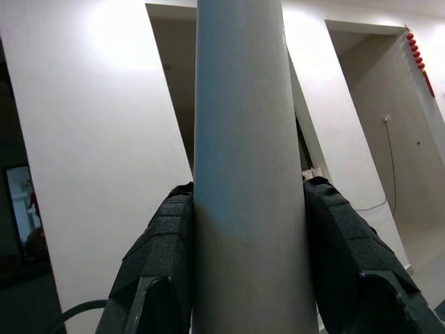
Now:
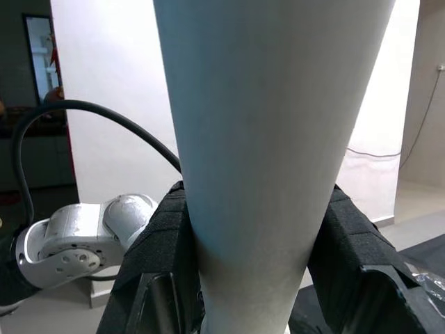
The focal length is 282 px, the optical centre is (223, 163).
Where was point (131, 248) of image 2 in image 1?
on the gripper
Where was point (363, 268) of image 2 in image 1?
on the gripper
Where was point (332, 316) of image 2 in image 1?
on the gripper
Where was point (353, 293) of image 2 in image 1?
on the gripper
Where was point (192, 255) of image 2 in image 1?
on the gripper
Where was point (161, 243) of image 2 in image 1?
on the gripper
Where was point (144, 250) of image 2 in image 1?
on the gripper
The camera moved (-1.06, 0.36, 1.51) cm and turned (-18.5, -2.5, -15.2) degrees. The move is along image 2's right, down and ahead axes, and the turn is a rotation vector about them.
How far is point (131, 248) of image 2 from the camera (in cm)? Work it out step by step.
Match in image 1: it moves with the camera, so can't triangulate
Depth by eye ≈ 6.6 cm
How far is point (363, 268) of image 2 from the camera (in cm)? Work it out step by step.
Match in image 1: it moves with the camera, so can't triangulate
Depth by eye ≈ 5.8 cm
